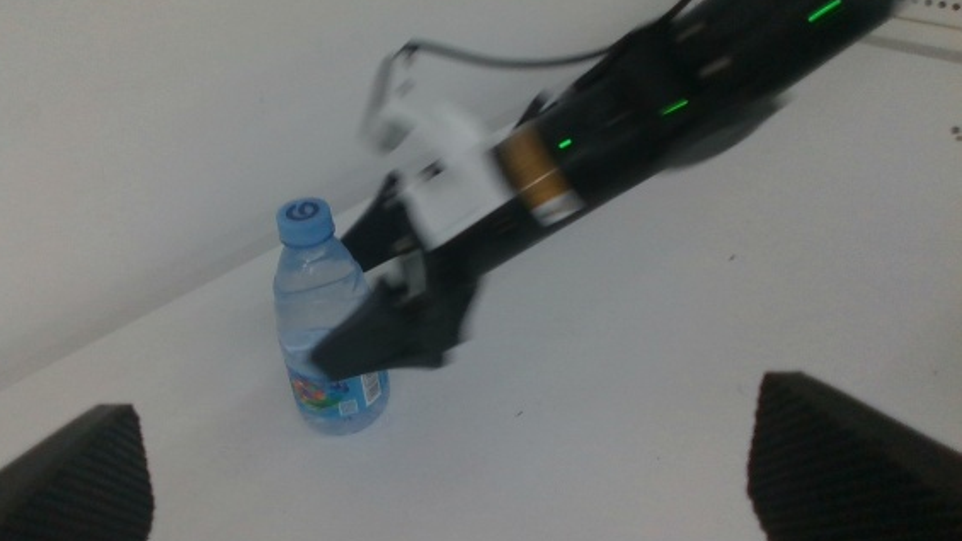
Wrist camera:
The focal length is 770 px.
[request] Give me the depth of the bottle at pixel (319, 298). (Unit: centimetres)
[reply] 45.2 cm.
[request] teleop check: sideways distance from claw to the bottle at pixel (319, 298) in centimetres?
[reply] Left by 6.1 cm.
